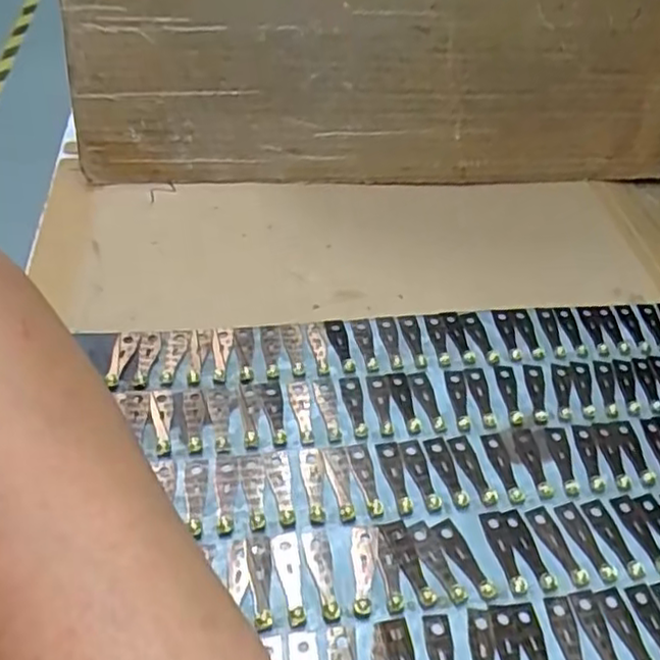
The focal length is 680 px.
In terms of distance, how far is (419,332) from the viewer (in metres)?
0.347

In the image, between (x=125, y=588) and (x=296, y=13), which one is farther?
(x=296, y=13)

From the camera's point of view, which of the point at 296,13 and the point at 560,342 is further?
the point at 296,13

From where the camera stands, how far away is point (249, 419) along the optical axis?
30.8cm

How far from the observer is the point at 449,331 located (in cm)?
34.9

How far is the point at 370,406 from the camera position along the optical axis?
315 mm

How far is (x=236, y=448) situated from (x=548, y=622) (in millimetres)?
140

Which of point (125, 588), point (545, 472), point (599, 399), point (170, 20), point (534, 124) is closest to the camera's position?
point (125, 588)

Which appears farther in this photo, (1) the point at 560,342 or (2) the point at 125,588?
(1) the point at 560,342

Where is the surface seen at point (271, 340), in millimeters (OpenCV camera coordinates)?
(-29, 5, 338)

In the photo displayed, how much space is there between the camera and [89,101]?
0.435 metres

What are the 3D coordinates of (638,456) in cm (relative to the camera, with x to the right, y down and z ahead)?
(13.9, 5.7, 30.4)

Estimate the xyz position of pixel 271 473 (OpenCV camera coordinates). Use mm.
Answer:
(-24, 60, 287)

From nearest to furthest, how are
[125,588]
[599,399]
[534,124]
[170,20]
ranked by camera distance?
[125,588]
[599,399]
[170,20]
[534,124]

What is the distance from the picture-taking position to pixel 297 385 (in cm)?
31.8

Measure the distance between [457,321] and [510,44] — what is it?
0.743 feet

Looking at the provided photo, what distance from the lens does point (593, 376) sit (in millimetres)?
336

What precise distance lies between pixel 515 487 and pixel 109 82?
34.3cm

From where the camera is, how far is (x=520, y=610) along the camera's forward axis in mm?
256

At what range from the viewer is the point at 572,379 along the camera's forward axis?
334 millimetres

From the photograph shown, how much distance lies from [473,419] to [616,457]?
6.6cm

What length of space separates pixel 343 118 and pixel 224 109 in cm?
8.0

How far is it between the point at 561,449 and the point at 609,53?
31.1 centimetres
